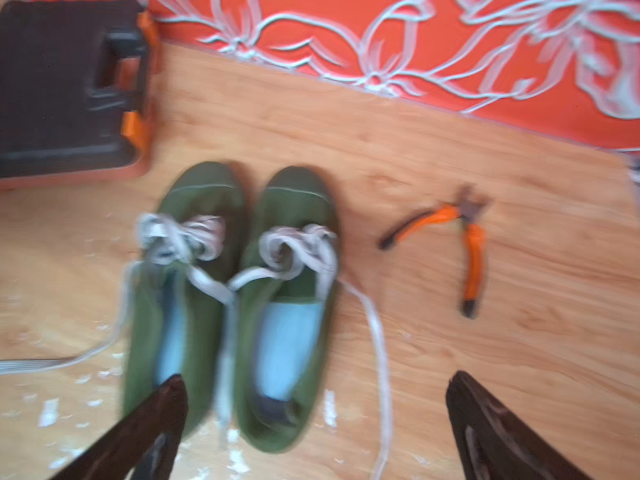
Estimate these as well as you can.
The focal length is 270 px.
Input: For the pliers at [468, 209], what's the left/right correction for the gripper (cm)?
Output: The lateral move that lines the hand up with the pliers at [468, 209] is 18.7 cm to the right.
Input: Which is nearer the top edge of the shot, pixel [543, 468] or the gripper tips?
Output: The gripper tips are closer to the top edge than pixel [543, 468].
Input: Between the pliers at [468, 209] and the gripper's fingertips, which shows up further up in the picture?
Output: The pliers at [468, 209] is further up in the picture.
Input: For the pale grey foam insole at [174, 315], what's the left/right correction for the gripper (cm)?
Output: The lateral move that lines the hand up with the pale grey foam insole at [174, 315] is 12.7 cm to the left.
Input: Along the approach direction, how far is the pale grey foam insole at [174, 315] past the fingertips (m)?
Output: For the fingertips to be even with the pale grey foam insole at [174, 315], the arm must advance 0.116 m.
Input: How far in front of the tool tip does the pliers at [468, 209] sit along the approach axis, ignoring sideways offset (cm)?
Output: The fingertips would draw even with the pliers at [468, 209] after a forward move of 26.1 cm.
